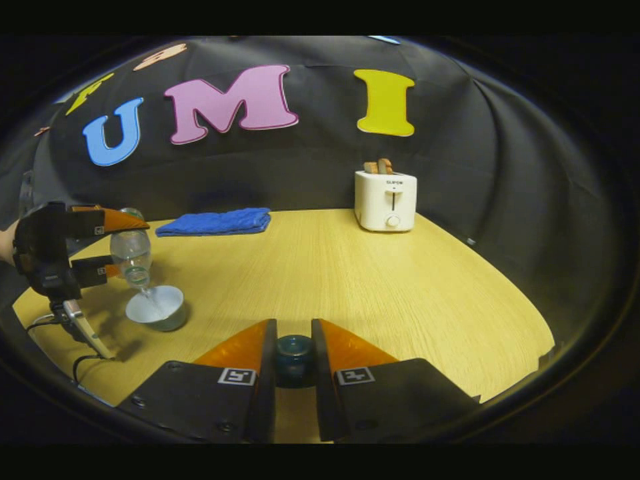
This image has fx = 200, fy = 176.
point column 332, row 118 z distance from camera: 17.4 inches
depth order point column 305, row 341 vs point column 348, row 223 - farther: point column 348, row 223
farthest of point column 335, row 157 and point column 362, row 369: point column 335, row 157
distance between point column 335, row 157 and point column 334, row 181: 3.5 inches
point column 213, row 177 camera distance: 20.5 inches
